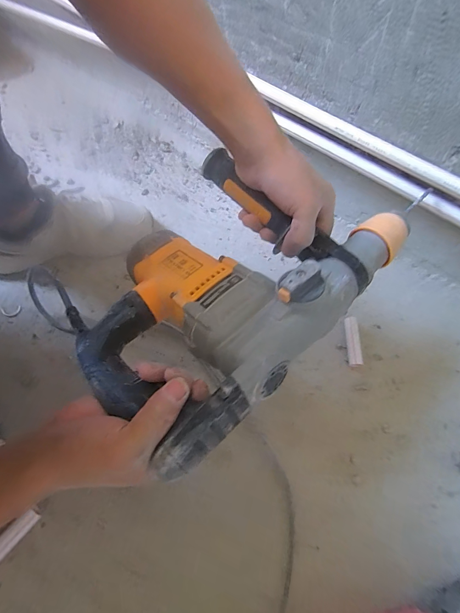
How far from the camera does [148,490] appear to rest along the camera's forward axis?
0.41 meters

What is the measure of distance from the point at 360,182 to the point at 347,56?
168 mm

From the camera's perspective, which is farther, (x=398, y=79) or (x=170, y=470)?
(x=398, y=79)

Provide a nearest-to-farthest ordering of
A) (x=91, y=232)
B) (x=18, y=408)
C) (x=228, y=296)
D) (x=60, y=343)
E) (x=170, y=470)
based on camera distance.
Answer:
(x=170, y=470) → (x=228, y=296) → (x=18, y=408) → (x=60, y=343) → (x=91, y=232)

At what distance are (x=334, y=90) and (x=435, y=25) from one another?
0.426ft

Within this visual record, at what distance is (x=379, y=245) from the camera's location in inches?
13.20

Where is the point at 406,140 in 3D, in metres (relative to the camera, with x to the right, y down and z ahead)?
(0.232, -0.219, 0.412)

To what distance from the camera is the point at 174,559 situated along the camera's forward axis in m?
0.38

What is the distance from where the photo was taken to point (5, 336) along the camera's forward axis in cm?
50.5

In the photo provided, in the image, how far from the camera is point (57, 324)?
513 mm

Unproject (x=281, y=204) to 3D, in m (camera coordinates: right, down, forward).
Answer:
(0.052, -0.101, 0.314)

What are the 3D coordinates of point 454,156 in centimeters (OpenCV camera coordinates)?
(27.8, -18.6, 38.9)

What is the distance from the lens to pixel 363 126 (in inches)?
17.22

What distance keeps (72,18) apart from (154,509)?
3.103ft

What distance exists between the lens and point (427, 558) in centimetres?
38.6

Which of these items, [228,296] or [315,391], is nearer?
[228,296]

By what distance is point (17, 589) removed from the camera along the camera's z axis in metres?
0.36

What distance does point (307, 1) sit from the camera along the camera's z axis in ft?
1.27

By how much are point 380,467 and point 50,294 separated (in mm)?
568

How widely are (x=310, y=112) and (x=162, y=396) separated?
1.458 feet

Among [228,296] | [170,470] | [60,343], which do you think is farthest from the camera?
[60,343]

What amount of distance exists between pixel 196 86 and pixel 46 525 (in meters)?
0.51

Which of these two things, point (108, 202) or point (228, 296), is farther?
point (108, 202)
